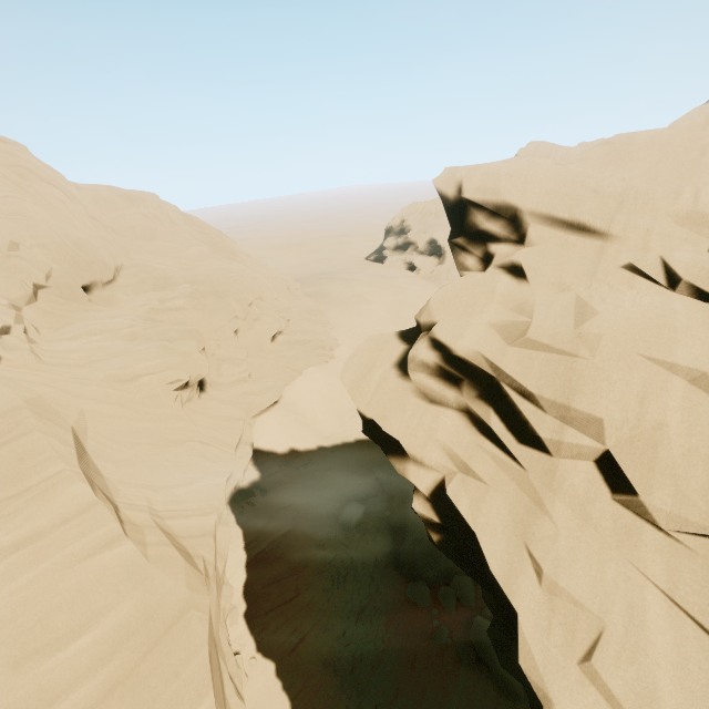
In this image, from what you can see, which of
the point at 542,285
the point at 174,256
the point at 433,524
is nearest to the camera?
the point at 433,524

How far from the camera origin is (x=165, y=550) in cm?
1097

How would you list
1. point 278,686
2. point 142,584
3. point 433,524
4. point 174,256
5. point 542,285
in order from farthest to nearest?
point 174,256
point 278,686
point 142,584
point 542,285
point 433,524

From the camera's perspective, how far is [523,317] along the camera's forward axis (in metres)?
5.24

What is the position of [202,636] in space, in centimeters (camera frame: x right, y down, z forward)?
(-405, 750, 943)

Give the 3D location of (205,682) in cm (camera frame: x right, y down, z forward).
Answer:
(-377, 832, 898)

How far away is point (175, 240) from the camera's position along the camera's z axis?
3347 cm

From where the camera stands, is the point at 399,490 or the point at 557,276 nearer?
the point at 557,276

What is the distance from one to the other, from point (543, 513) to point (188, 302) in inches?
1086

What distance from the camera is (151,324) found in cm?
2272

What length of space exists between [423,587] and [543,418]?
1590 cm

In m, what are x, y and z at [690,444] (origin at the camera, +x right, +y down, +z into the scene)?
(3.55, 0.95, 3.74)

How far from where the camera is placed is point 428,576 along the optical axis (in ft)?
56.2

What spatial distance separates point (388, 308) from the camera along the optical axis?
183 ft

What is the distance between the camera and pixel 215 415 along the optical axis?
22.5 metres

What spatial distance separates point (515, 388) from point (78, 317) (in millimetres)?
24275

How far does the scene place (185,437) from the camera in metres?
18.0

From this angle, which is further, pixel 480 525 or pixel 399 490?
pixel 399 490

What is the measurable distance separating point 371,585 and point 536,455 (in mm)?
17211

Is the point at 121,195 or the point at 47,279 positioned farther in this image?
the point at 121,195

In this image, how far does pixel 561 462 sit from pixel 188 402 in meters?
21.0

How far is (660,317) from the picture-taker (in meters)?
4.36

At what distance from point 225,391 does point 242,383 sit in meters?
2.04
